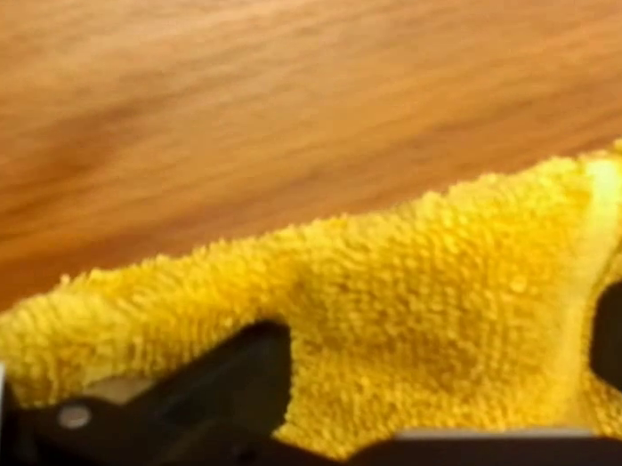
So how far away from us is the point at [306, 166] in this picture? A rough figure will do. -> 15 centimetres
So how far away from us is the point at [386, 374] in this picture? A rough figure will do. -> 14 centimetres
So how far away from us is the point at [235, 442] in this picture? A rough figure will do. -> 9 centimetres
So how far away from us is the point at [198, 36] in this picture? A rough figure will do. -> 14 centimetres
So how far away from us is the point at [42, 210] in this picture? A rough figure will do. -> 14 centimetres
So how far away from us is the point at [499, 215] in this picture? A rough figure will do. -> 13 centimetres
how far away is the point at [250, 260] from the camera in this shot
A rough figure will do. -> 13 centimetres
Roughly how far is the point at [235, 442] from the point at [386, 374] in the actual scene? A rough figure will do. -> 6 centimetres
